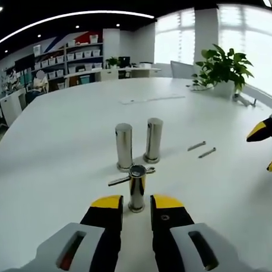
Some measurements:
The camera is separated from the spot at (92,70) by 2702 millimetres.
Seen from the camera, of the spot at (82,70) and the cotter pin located at (131,176) the further one is the spot at (82,70).
The spot at (142,247) appears at a camera distance of 85 millimetres.
